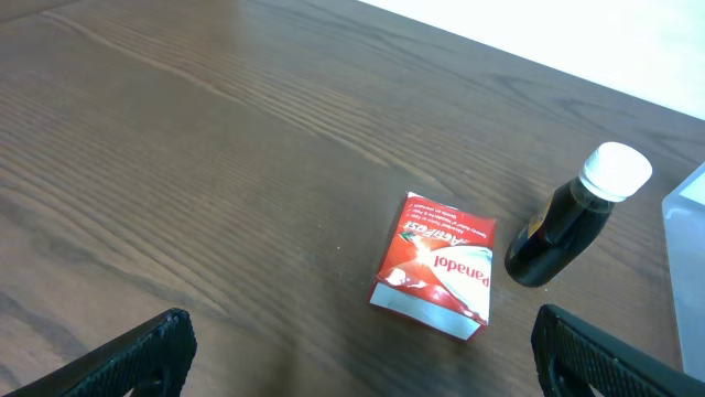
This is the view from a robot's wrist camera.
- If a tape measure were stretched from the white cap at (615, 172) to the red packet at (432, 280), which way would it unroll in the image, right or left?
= left
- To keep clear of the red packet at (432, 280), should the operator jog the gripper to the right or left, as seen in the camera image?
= left
